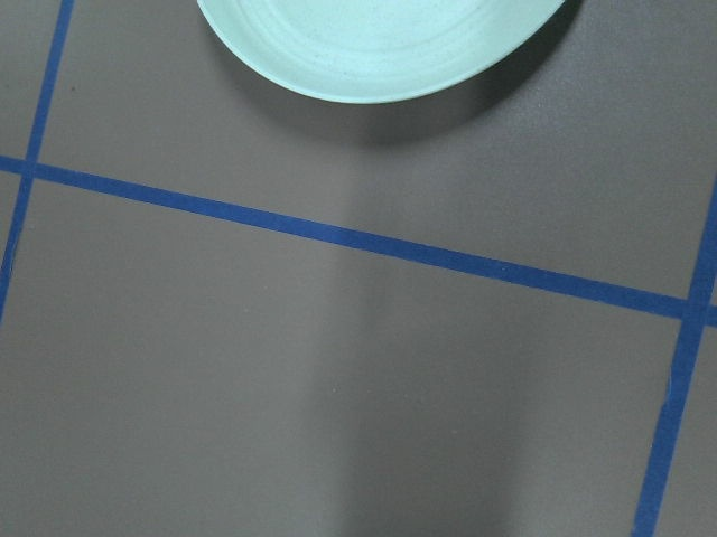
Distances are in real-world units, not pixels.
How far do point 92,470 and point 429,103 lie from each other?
12.08 inches

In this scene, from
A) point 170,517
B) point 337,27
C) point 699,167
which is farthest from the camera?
point 170,517

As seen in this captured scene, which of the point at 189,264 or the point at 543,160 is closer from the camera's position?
the point at 543,160

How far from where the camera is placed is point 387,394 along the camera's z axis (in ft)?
0.943

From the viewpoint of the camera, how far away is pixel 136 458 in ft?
1.055

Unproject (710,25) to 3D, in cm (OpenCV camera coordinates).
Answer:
(17.6, -12.1, 25.6)

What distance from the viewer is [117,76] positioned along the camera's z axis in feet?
1.095

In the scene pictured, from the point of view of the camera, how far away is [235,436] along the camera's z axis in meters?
0.307

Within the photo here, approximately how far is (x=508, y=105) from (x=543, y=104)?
1.8 centimetres

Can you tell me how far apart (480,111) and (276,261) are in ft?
0.467

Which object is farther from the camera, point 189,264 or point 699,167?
point 189,264

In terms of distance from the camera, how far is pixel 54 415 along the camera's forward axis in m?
0.336

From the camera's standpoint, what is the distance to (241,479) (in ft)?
1.001

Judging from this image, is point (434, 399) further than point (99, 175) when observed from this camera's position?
No

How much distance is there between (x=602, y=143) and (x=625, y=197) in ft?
0.099

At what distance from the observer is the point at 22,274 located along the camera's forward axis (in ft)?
1.133

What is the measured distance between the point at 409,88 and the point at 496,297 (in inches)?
4.65

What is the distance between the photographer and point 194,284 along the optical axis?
0.316m

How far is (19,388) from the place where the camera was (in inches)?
13.51

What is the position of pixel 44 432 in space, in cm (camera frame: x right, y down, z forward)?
(-20.6, 10.9, 33.7)

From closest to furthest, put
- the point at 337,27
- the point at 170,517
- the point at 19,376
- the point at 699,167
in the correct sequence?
the point at 699,167 → the point at 337,27 → the point at 170,517 → the point at 19,376

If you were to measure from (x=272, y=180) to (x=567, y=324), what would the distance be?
0.599 feet

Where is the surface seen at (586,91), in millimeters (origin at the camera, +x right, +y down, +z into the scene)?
(118, -91, 268)
